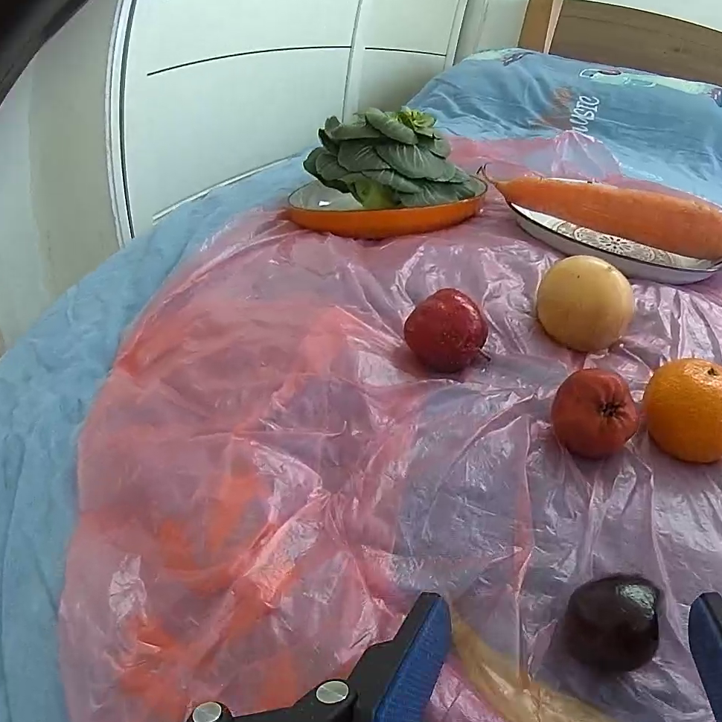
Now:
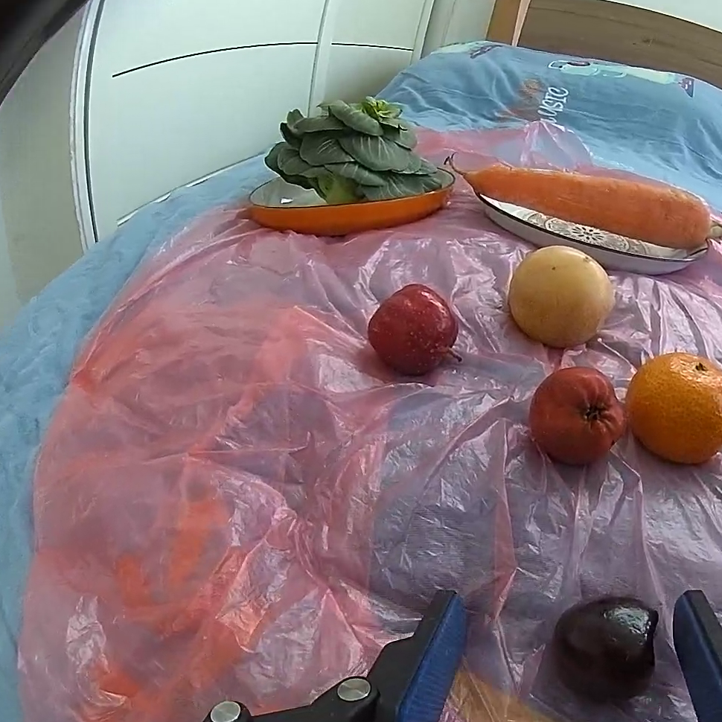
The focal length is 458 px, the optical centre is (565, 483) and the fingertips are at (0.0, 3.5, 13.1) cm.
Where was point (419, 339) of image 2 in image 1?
[452, 339]
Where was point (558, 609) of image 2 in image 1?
[571, 585]
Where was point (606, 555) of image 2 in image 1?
[617, 541]
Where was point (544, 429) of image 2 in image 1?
[564, 424]
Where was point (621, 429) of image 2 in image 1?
[634, 426]
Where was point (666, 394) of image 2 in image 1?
[679, 396]
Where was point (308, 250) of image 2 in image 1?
[347, 253]
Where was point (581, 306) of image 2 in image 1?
[603, 313]
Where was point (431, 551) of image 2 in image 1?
[453, 526]
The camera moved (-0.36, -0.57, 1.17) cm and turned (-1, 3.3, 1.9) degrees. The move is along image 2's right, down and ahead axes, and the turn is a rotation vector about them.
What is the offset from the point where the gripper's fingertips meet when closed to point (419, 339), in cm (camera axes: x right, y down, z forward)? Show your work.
Match in image 1: (452, 339)
Lens distortion: too large to triangulate
Depth by eye ≈ 16.0 cm
Right of the camera ≈ -5.5 cm
Down from the camera ≈ -5.4 cm
From the fingertips = (right, down, depth) − fingertips = (-5.5, -5.4, 16.0) − (0.0, 3.5, 13.1) = (-5.5, -8.9, 2.9) cm
Would closing now pinch that exact spot? no
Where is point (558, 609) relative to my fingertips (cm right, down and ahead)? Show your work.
Match in image 1: (571, 585)
Lens distortion: small
Corrected for the turn = (571, 585) rotated by (1, -3.3, -1.9) degrees = (548, 577)
Shift in y = 577 − 609 = -32 px
Pixels from centre = 577 − 483 = 94 px
Depth = (focal length × move down − pixels from centre × move ahead) / shift = (458 × (-0.57) − 94 × 1.17) / (-32) = (-261.06 − 109.98) / (-32) = -371.04 / (-32) = 11.6 cm
Right of the camera = (x − centre x) × depth / focal length = (558 − 565) × 11.6 / 458 = -0.2 cm
Down from the camera = (y − centre y) × depth / focal length = (609 − 483) × 11.6 / 458 = 3.2 cm
From the fingertips = (right, down, depth) − fingertips = (-0.2, 3.2, 11.6) − (0.0, 3.5, 13.1) = (-0.2, -0.3, -1.5) cm
Would closing now pinch that exact spot? yes
